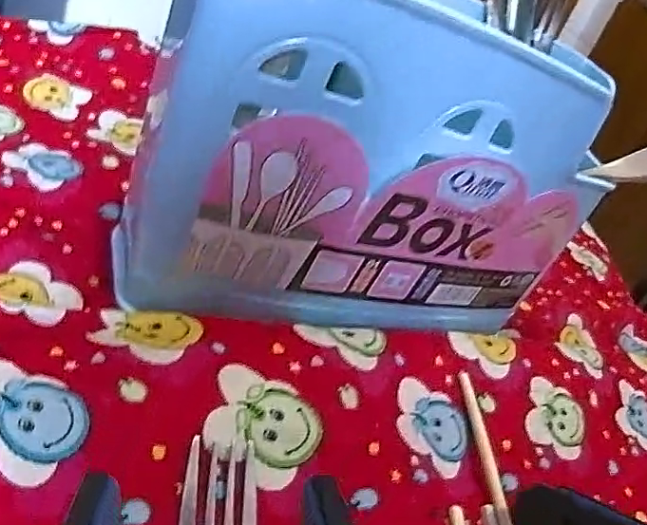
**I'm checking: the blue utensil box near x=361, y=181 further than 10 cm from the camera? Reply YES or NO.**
YES

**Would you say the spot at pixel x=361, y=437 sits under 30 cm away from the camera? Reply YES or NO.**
YES

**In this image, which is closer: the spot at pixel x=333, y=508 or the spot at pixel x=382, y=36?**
the spot at pixel x=333, y=508

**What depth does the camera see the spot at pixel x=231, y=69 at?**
about 15.5 cm

